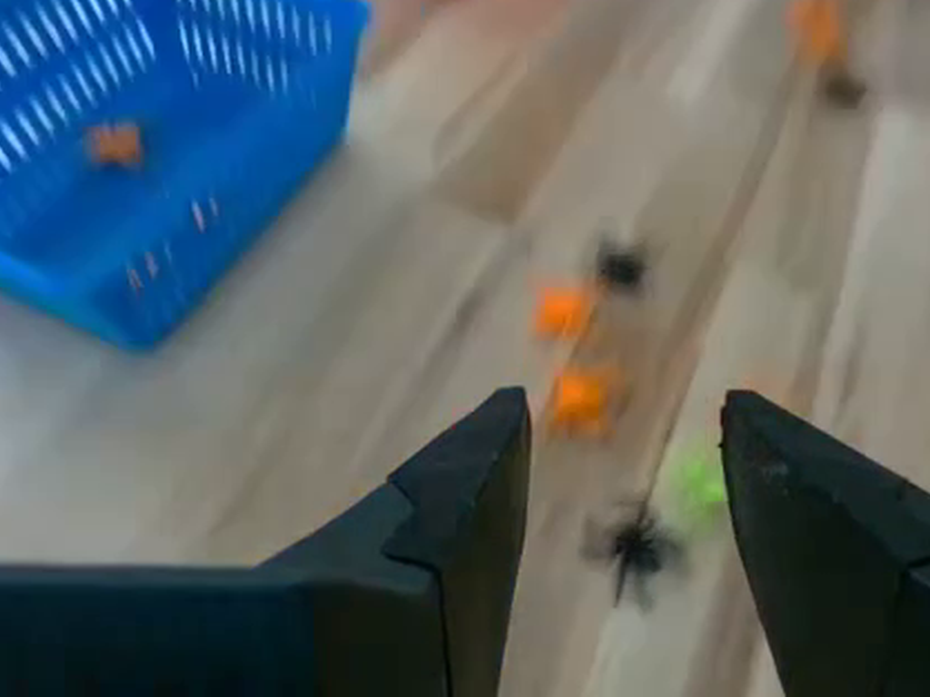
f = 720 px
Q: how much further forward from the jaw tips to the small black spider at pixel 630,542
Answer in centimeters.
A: Close to 8.8 cm.
